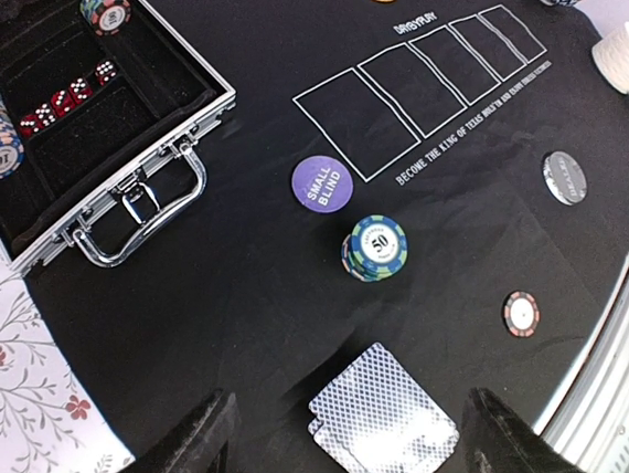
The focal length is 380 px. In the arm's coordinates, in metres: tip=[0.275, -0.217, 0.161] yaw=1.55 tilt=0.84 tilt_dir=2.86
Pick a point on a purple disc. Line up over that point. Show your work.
Purple disc: at (322, 184)
Where the gripper would land: (286, 376)
Error right in the image: about 0.021 m
Error up in the image: about 0.140 m
Image right, in the arm's axes = (cos(yaw), sin(yaw)) = (cos(1.55), sin(1.55)) = (0.021, 1.000)
Image up, in the arm's axes = (-sin(yaw), cos(yaw)) = (-1.000, 0.021)
Move = error right * image right + error up * image up = 0.021 * (0.021, 1.000) + 0.140 * (-1.000, 0.021) = (-0.140, 0.024) m
Target = tip + move = (0.275, -0.217) + (-0.140, 0.024) = (0.135, -0.193) m
Length of the move = sqrt((-0.140)^2 + 0.024^2) = 0.142 m
Lined up before the move (within 0.02 m)? 0.142 >= 0.02, so no
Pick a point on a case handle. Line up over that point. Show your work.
Case handle: at (166, 214)
Where the gripper would land: (286, 376)
Error right in the image: about -0.090 m
Error up in the image: about 0.102 m
Image right, in the arm's axes = (cos(yaw), sin(yaw)) = (cos(1.55), sin(1.55)) = (0.021, 1.000)
Image up, in the arm's axes = (-sin(yaw), cos(yaw)) = (-1.000, 0.021)
Move = error right * image right + error up * image up = -0.090 * (0.021, 1.000) + 0.102 * (-1.000, 0.021) = (-0.104, -0.088) m
Target = tip + move = (0.275, -0.217) + (-0.104, -0.088) = (0.171, -0.305) m
Length of the move = sqrt((-0.104)^2 + (-0.088)^2) = 0.136 m
Lined up before the move (within 0.02 m)? 0.136 >= 0.02, so no
